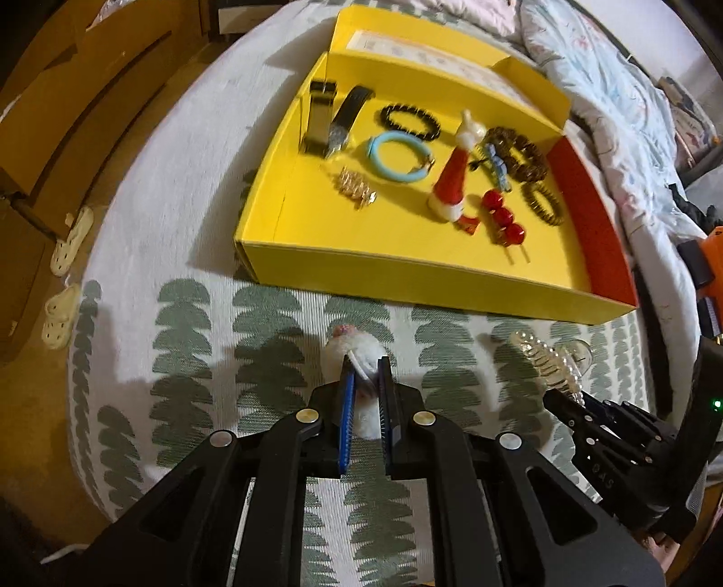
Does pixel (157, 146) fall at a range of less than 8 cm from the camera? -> no
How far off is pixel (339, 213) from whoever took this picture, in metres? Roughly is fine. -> 0.20 m
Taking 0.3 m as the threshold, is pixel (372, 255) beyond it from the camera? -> no
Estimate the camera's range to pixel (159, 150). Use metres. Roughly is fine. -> 0.21 m
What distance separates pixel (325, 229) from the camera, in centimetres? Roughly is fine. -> 20 cm
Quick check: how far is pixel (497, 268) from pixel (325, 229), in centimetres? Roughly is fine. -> 14 cm
